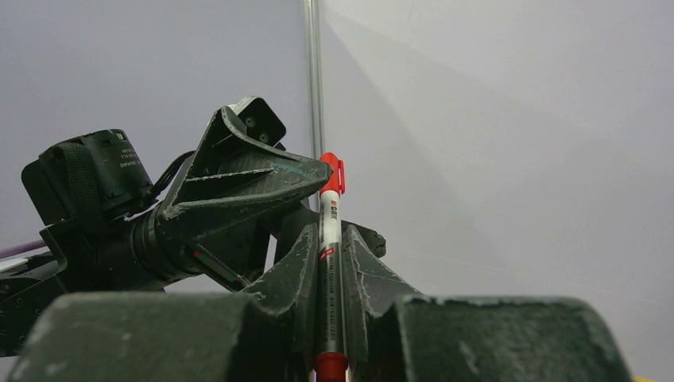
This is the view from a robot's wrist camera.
distance camera to the spot at <505, 235>: 0.702 metres
the marker z distance from camera: 0.115 metres
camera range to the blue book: no blue book in this image
